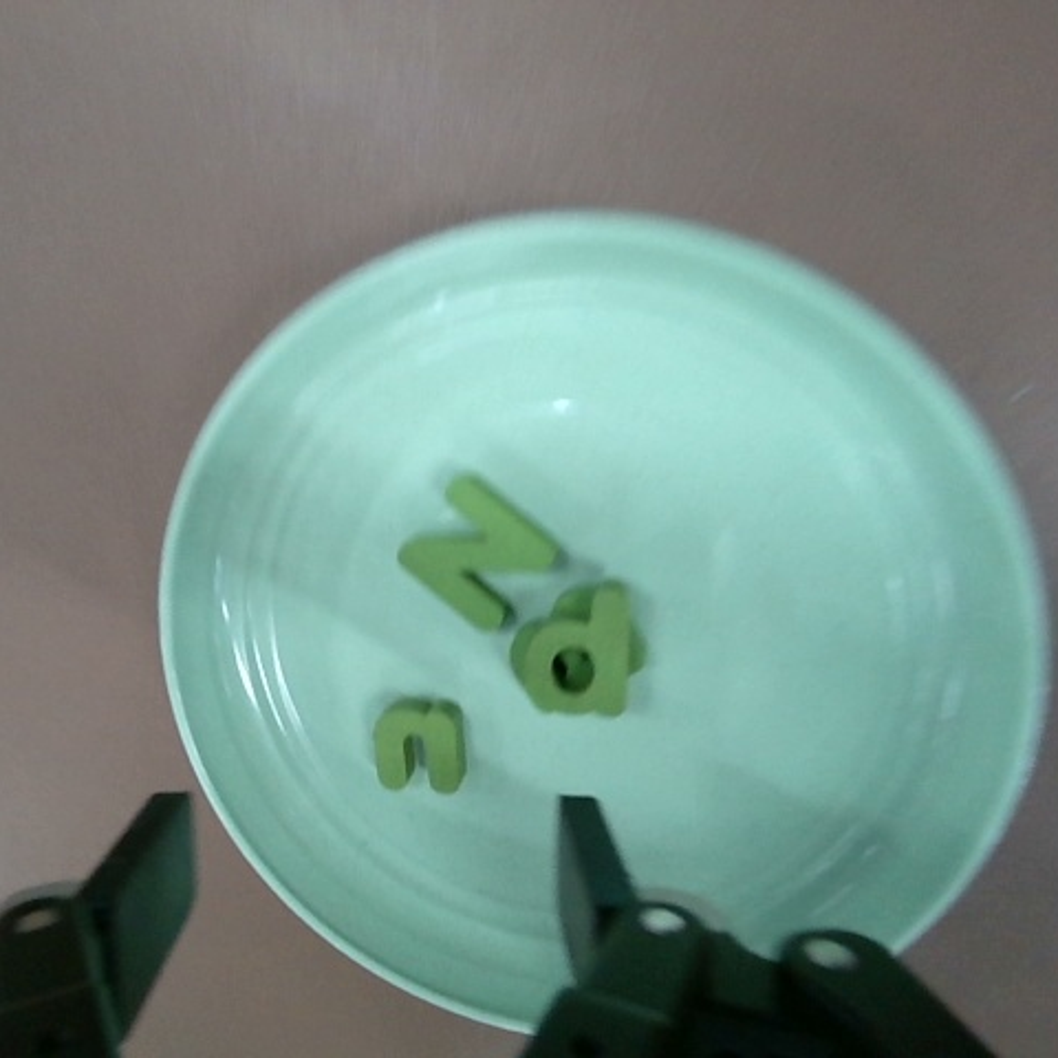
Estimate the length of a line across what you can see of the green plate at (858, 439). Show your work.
True size ≈ 19.9 cm
Edges: (170, 700), (1023, 513)
Size in the image = √((1023 - 170)² + (700 - 513)²) = 873 px
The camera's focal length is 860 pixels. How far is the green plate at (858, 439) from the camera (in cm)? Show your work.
Depth = focal length × true size / size in the image = 860 × 19.9 / 873 = 19.6 cm
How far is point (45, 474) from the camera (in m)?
0.251
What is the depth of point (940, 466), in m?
0.174
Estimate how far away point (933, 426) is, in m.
0.170
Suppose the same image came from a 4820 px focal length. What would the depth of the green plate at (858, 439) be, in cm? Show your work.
Depth = focal length × true size / size in the image = 4820 × 19.9 / 873 = 109.9 cm
